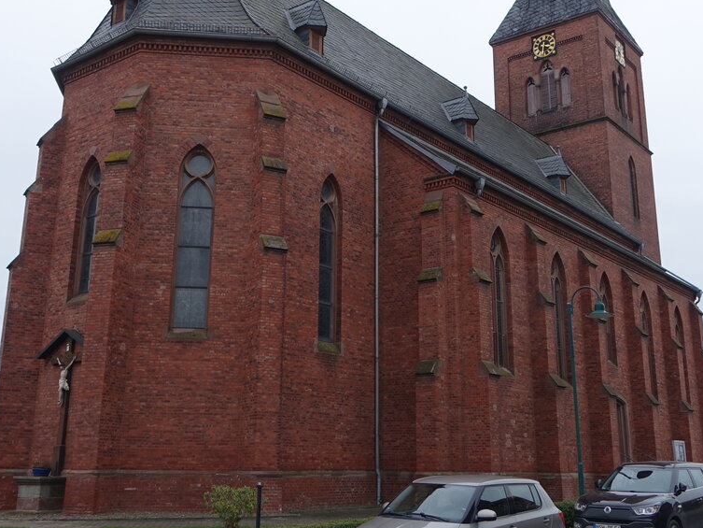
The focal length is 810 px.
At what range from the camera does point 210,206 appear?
18.9 m

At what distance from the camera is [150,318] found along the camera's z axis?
59.0 ft

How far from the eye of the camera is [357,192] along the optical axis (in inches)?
854

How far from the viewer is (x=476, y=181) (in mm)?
21614

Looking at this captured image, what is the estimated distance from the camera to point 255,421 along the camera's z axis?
56.3 feet

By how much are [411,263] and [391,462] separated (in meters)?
5.02

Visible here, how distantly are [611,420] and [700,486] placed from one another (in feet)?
31.6

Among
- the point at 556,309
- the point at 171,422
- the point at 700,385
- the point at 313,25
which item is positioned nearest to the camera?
the point at 171,422

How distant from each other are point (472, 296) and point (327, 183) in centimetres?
471

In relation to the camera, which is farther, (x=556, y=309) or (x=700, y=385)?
(x=700, y=385)

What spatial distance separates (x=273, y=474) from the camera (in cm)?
1710

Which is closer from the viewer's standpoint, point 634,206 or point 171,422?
point 171,422

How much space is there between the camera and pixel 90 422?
16793 millimetres

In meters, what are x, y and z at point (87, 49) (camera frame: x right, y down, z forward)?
(-6.90, -5.61, 20.96)

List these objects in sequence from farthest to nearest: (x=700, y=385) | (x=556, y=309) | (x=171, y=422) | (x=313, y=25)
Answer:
(x=700, y=385)
(x=556, y=309)
(x=313, y=25)
(x=171, y=422)

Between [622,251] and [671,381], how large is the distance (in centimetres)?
610

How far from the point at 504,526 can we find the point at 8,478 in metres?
12.4

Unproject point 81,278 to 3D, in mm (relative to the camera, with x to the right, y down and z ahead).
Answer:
(-6431, 319, 19515)

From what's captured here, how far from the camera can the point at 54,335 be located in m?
19.0

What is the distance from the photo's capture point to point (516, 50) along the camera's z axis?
4101 cm

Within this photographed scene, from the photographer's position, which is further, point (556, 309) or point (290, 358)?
point (556, 309)

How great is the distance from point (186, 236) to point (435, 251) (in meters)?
6.22

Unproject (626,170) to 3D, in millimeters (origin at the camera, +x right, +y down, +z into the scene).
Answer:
(13362, -4542, 39197)
